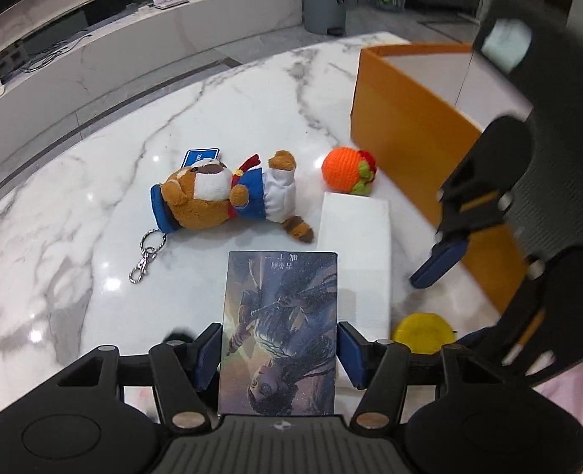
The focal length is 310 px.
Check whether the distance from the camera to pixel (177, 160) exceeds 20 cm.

yep

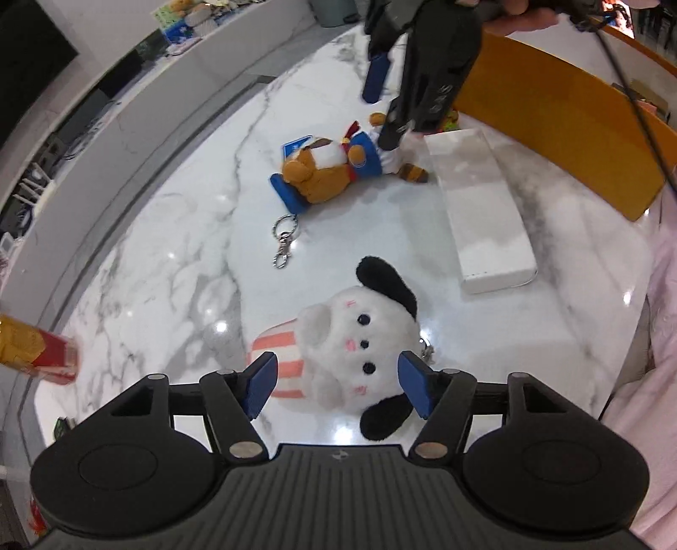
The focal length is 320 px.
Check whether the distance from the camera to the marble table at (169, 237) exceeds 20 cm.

yep

